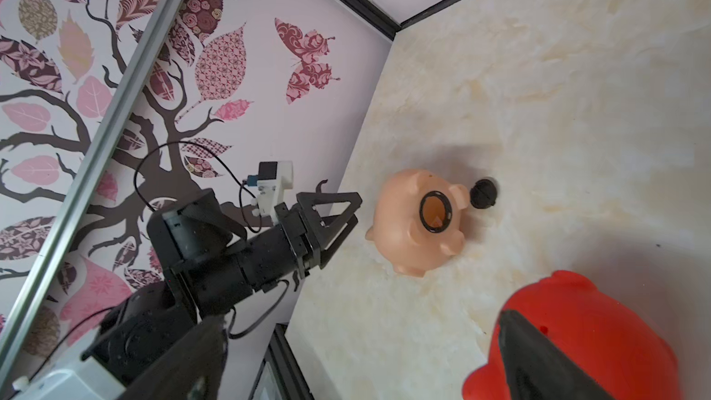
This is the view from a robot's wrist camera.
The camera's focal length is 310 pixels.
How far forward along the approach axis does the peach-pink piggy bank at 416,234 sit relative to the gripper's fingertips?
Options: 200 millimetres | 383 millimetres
200 millimetres
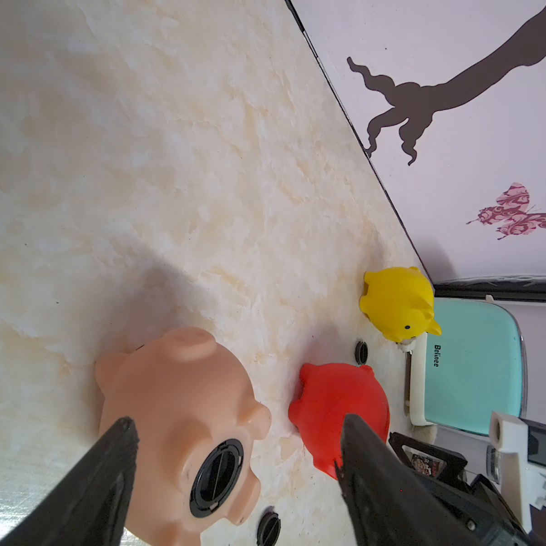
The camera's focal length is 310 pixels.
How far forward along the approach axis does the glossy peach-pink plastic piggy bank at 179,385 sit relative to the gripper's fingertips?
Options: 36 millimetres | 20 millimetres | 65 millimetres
65 millimetres
